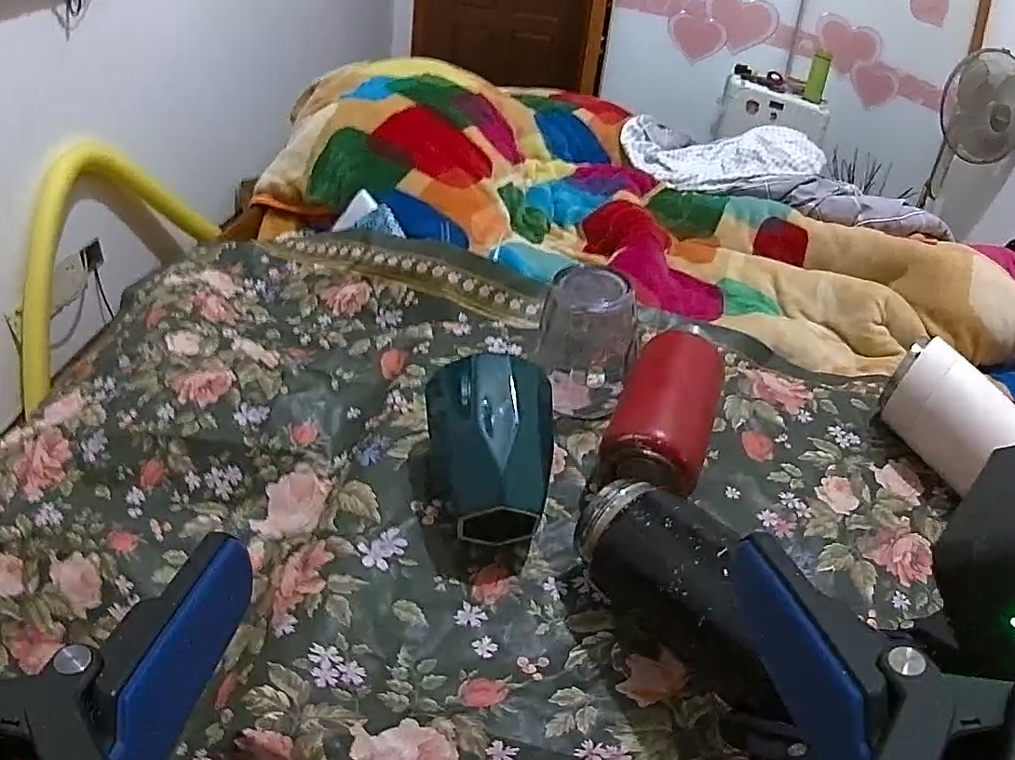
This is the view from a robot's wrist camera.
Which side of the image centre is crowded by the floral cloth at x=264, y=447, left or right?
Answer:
Left
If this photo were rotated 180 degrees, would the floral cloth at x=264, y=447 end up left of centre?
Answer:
No
